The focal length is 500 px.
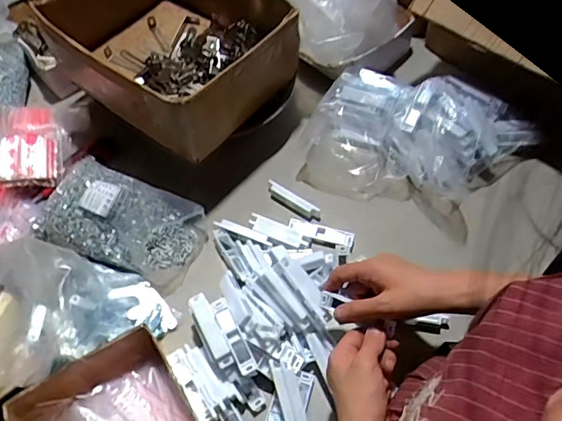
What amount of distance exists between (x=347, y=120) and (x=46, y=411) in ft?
1.849

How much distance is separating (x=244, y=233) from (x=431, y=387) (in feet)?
1.199

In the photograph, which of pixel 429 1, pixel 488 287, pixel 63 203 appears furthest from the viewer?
pixel 429 1

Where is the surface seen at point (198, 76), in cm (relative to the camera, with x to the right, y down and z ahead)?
(-12.3, -20.1, 74.9)

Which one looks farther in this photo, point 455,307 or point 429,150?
point 429,150

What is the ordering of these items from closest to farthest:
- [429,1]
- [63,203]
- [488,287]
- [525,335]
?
[525,335] < [488,287] < [63,203] < [429,1]

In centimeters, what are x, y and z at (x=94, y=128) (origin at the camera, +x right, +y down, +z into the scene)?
(-30.4, -13.3, 81.1)

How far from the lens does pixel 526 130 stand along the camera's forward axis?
752 millimetres

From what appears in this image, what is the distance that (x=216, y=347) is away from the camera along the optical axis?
0.581 metres

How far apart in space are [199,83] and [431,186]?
0.374m

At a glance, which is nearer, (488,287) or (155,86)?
(488,287)

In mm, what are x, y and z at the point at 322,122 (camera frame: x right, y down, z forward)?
(63, -134, 758)

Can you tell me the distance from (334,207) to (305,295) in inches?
7.40

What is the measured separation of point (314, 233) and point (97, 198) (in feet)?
0.972

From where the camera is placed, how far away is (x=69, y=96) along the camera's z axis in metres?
0.860

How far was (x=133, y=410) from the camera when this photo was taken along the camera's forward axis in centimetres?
57.3

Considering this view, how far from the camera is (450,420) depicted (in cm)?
31.2

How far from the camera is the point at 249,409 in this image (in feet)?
1.935

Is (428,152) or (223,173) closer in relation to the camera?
(428,152)

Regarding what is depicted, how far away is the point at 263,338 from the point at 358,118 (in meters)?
0.376

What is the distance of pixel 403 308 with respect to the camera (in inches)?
20.42

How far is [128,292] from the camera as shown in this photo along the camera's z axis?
0.640 metres

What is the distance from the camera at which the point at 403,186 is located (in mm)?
748
